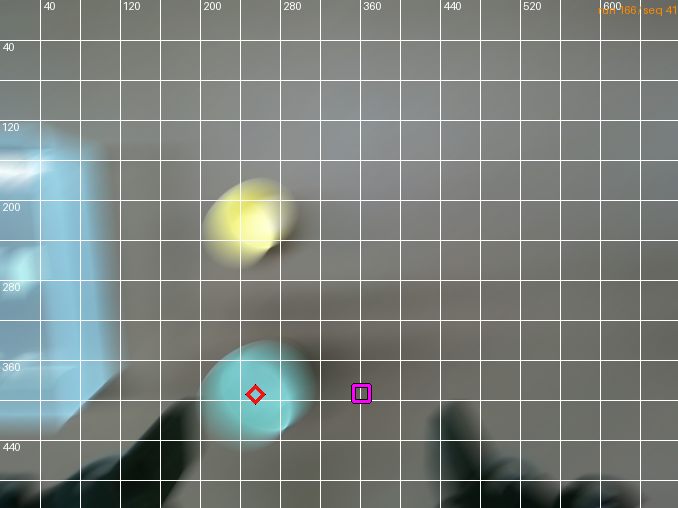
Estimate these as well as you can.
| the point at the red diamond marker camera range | 53.4 cm |
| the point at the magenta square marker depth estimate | 54.5 cm |
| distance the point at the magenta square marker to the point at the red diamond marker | 13.9 cm |
